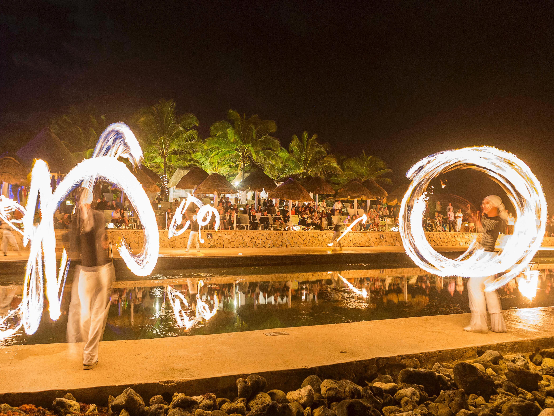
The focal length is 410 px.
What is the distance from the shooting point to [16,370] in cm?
385

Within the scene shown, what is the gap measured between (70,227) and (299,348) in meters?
2.98

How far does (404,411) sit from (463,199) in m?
36.3

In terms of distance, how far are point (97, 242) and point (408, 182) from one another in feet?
129

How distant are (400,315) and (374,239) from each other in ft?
53.9

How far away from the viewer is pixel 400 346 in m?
5.02

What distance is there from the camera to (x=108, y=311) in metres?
5.12

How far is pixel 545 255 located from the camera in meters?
23.0

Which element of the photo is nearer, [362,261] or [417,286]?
[417,286]

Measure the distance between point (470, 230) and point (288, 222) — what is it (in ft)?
47.3

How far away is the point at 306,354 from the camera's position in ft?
15.3

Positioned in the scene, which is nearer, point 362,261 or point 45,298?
point 45,298

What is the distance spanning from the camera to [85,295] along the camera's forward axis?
174 inches

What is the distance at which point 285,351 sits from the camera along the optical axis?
4696 mm

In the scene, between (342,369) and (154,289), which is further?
(154,289)

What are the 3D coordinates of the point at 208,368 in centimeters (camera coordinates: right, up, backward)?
(-70, -162, -410)

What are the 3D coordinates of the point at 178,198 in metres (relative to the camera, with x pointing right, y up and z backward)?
(-9.01, 0.84, -37.06)

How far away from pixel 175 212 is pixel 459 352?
1525 cm

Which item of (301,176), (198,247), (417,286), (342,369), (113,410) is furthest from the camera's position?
(301,176)

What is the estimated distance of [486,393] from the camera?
4538 millimetres

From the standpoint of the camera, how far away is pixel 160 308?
7983 mm

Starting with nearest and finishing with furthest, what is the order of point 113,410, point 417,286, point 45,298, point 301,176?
point 113,410, point 45,298, point 417,286, point 301,176

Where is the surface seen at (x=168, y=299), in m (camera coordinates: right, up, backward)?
(-2.40, -2.01, -8.96)
